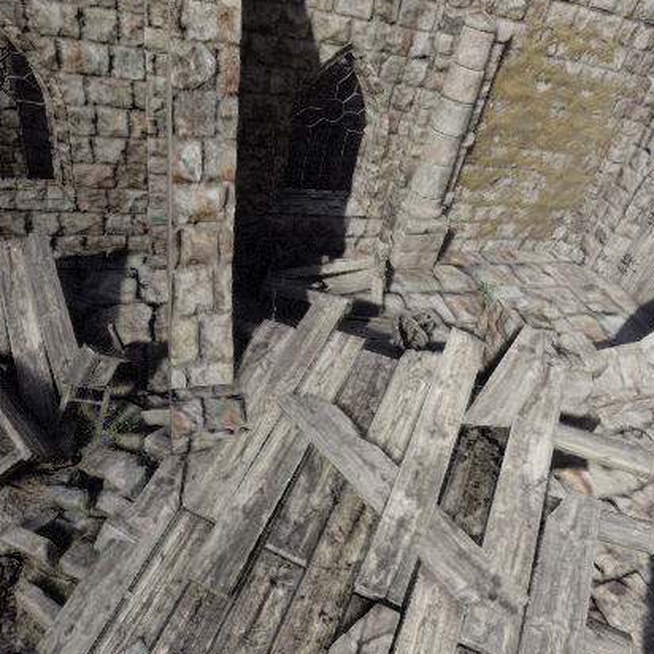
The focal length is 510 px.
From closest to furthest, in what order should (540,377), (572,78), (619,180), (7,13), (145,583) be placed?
(145,583) → (540,377) → (7,13) → (572,78) → (619,180)

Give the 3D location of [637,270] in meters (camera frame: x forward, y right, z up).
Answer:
(11.32, 7.33, 1.35)

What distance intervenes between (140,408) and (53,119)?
4633 millimetres

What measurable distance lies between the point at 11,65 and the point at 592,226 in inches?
533

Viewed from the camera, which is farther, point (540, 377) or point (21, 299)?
point (21, 299)

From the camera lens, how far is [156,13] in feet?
22.5

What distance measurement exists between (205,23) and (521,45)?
6.40 metres

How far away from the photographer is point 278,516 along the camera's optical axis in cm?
555

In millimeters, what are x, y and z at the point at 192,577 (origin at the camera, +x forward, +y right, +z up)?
(5175, -1215, -2280)

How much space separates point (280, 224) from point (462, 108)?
4154mm

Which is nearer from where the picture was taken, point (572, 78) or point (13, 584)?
point (13, 584)

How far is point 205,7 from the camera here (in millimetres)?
5018

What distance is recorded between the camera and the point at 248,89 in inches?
319

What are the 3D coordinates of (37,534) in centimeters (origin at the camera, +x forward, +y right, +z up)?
(596, -302, -213)

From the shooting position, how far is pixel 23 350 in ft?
23.8

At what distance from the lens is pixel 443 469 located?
5.47 meters

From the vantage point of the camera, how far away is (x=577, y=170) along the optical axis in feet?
36.6

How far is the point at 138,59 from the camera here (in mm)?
7417

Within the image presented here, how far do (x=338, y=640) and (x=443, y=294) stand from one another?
7.07 metres

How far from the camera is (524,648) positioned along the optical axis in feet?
14.9

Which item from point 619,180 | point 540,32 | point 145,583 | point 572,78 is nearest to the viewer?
point 145,583

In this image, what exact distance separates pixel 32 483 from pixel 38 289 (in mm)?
2701

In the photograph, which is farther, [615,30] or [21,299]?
[615,30]
